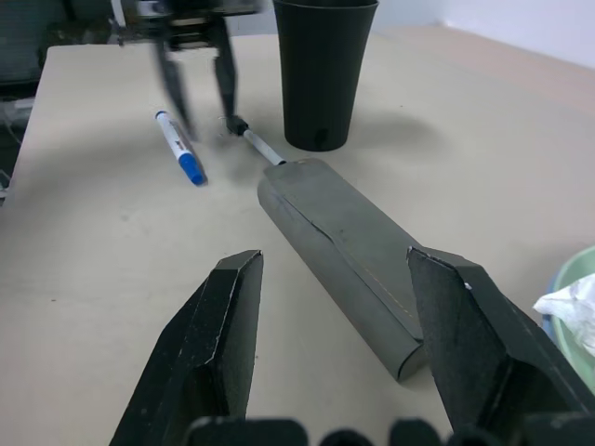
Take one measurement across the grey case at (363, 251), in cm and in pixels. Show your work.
Physical span ≈ 5.1 cm
Edge pixels: (322, 284), (397, 226)
Span in pixels = √((397 - 322)² + (284 - 226)²) = 95 px
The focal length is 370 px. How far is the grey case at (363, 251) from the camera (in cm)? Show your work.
Depth = focal length · physical span / span in pixels = 370 · 5.1 / 95 = 19.9 cm
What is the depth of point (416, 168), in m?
0.30
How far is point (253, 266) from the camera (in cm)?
9.1
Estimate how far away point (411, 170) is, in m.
0.30
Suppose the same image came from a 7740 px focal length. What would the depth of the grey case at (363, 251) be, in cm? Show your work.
Depth = focal length · physical span / span in pixels = 7740 · 5.1 / 95 = 415.5 cm
